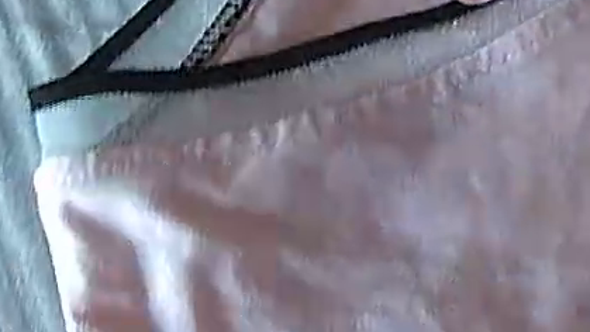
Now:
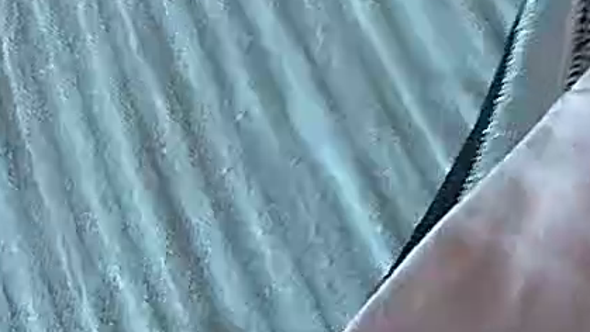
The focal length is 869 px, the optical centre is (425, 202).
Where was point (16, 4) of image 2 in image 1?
out of view
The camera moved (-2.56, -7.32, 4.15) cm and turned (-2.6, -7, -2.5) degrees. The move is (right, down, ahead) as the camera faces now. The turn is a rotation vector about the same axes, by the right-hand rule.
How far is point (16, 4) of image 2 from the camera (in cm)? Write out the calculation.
Match in image 1: out of view, so can't triangulate
Estimated depth ≈ 16.7 cm
